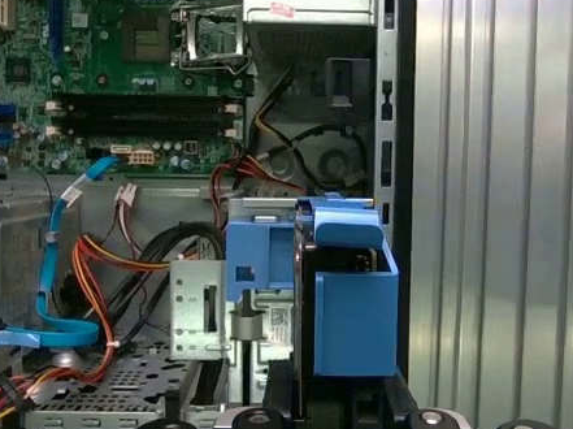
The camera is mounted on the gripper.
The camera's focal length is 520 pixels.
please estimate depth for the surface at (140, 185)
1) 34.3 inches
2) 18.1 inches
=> 2
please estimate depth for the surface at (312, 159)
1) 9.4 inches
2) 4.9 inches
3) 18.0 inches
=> 3
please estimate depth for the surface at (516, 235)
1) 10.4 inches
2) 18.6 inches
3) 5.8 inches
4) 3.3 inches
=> 2
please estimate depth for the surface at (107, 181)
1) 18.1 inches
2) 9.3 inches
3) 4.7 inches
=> 1
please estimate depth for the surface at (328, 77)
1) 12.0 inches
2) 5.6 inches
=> 1
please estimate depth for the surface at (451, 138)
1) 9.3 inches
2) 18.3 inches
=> 2
